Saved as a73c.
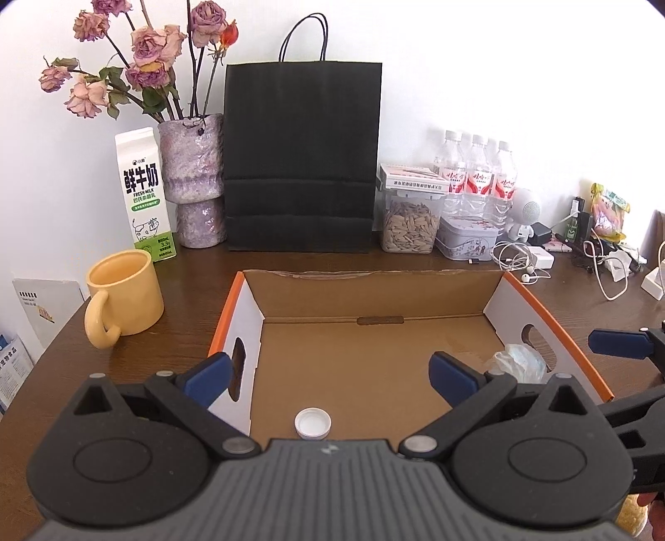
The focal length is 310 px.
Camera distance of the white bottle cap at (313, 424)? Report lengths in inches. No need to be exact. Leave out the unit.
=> 9
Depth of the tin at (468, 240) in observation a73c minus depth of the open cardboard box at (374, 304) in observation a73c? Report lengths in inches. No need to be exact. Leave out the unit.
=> 6
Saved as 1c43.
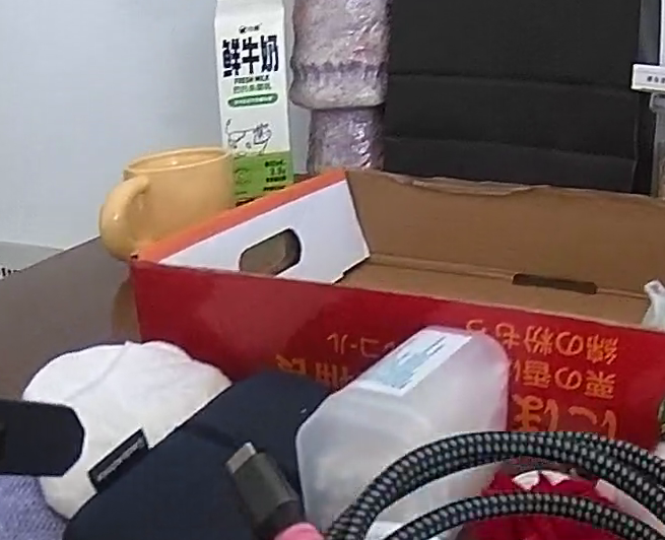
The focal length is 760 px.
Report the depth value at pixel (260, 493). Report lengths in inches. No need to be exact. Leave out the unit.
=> 6
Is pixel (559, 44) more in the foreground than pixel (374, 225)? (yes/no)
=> no
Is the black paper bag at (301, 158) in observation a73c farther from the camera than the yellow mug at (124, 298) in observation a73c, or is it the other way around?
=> black paper bag
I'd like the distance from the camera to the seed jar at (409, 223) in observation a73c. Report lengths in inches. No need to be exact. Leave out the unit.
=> 20
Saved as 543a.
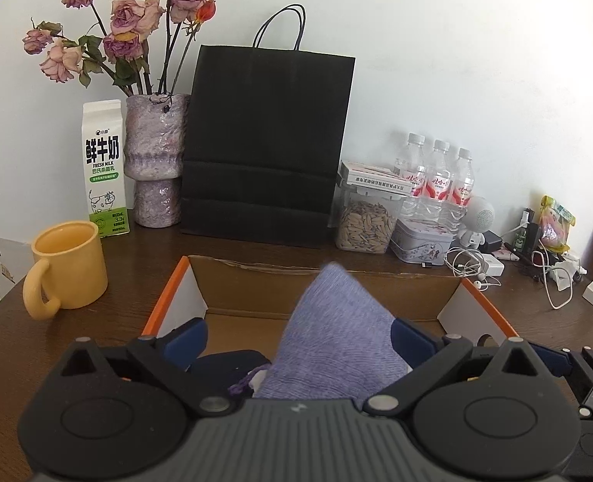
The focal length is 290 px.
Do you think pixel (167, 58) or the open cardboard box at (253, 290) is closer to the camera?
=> open cardboard box at (253, 290)
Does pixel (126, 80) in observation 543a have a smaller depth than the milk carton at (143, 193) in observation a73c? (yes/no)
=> yes
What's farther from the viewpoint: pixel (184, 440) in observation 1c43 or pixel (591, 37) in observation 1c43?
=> pixel (591, 37) in observation 1c43
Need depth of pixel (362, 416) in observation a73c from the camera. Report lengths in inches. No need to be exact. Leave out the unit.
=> 10
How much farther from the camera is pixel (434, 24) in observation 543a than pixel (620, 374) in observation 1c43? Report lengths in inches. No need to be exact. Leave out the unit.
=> 7
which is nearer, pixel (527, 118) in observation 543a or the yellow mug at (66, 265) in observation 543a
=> yellow mug at (66, 265) in observation 543a
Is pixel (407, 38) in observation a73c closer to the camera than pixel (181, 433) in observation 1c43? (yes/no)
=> no
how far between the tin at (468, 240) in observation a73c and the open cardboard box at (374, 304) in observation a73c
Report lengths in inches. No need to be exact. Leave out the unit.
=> 10
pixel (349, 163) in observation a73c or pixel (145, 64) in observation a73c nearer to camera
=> pixel (145, 64) in observation a73c
